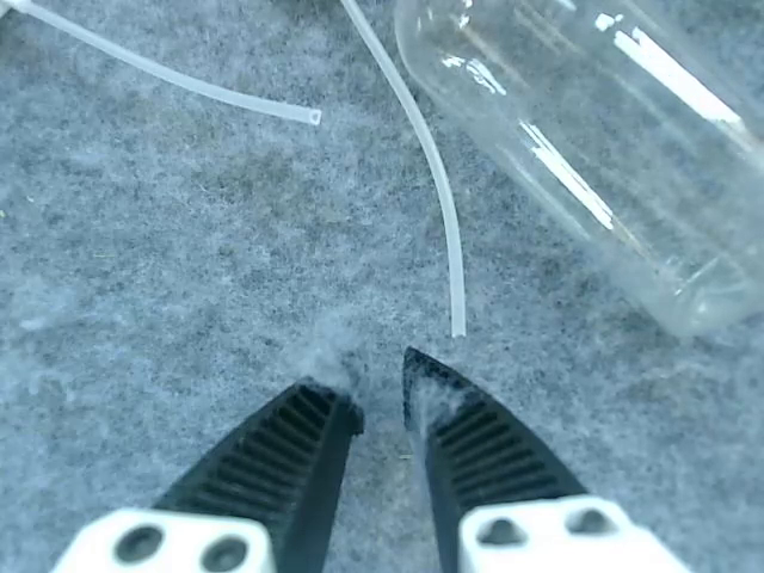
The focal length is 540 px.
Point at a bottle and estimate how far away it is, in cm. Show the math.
Location: (585, 96)
Endpoints: (537, 198), (690, 44)
Span in pixels = √((690 - 537)² + (198 - 44)²) = 217 px
Real span ≈ 5.1 cm
Depth = focal length · real span / span in pixels = 540 · 5.1 / 217 = 12.7 cm
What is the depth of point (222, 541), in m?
0.072
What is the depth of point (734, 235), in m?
0.120
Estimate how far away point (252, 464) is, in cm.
9.4
